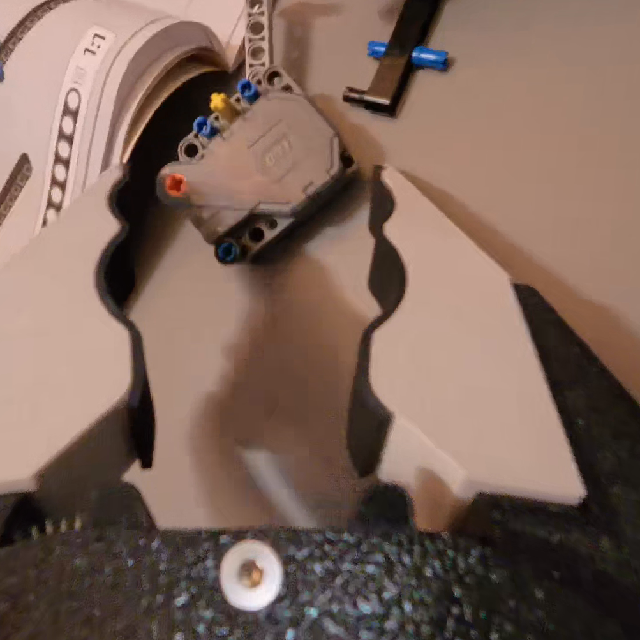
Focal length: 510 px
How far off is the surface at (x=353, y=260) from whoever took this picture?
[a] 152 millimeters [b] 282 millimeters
a
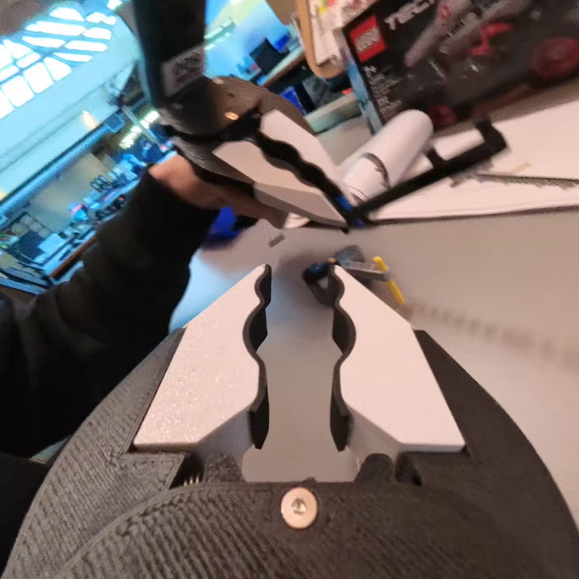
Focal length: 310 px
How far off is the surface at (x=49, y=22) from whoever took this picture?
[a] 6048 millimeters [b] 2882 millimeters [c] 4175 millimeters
c
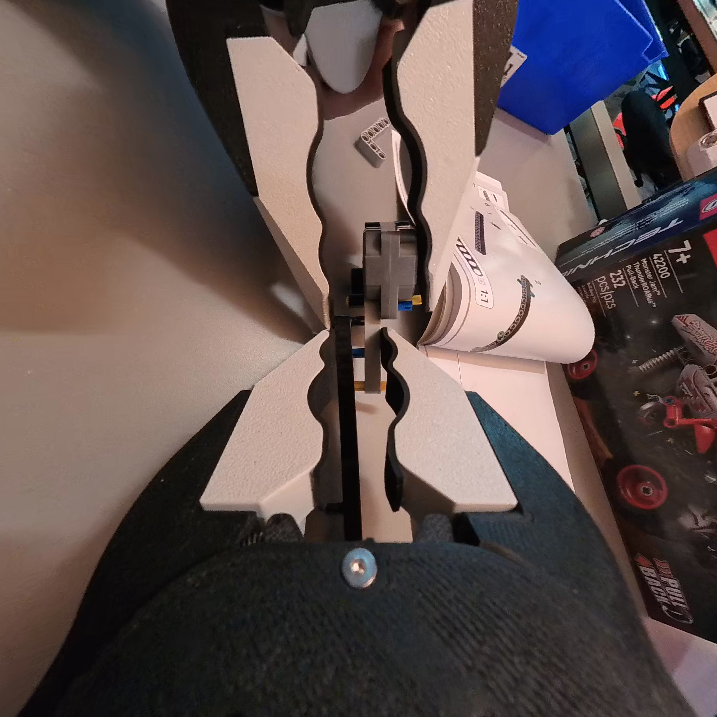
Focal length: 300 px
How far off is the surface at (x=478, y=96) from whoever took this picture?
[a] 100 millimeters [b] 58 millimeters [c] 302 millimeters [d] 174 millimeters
a
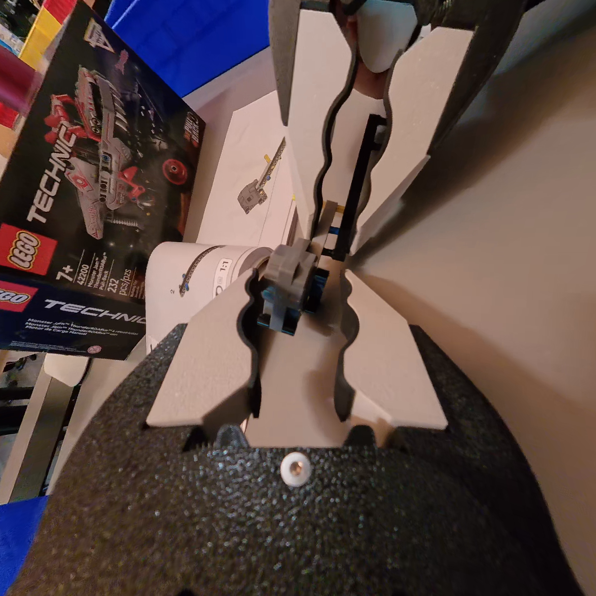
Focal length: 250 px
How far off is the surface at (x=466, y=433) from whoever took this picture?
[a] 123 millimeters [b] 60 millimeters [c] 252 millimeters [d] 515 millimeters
b
